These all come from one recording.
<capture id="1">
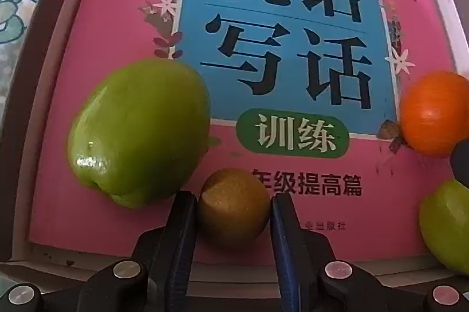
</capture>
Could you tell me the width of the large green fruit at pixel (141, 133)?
approximately 4.2 centimeters
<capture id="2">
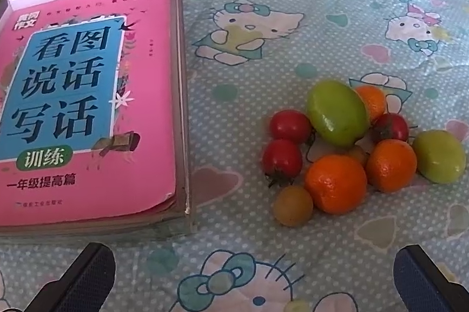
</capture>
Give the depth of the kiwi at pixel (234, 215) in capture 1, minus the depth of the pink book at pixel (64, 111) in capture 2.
-13.1 centimeters
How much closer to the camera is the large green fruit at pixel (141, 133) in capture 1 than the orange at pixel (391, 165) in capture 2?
12.5 centimeters
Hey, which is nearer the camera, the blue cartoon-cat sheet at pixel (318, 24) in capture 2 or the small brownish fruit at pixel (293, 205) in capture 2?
the small brownish fruit
